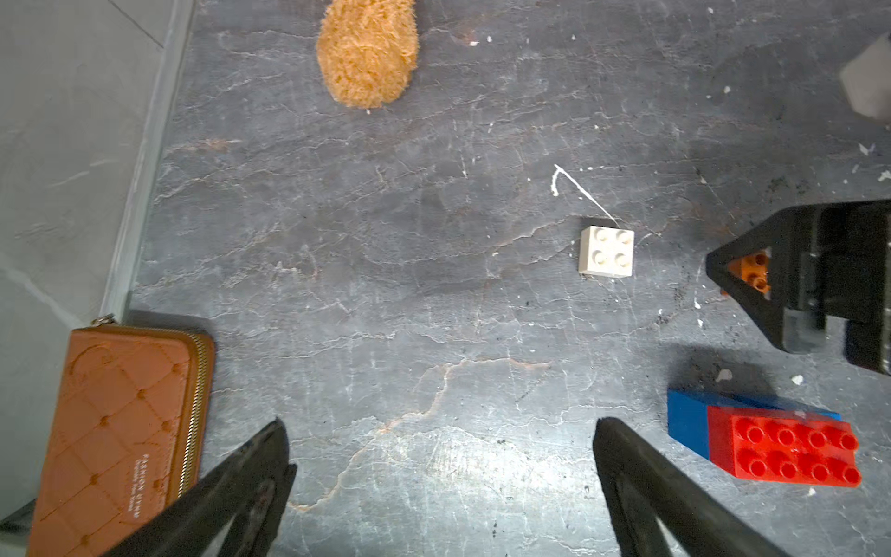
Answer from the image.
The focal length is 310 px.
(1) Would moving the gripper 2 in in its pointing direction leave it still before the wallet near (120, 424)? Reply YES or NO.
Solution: YES
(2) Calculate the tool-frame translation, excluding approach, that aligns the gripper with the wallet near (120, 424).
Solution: left by 9.0 in and down by 4.1 in
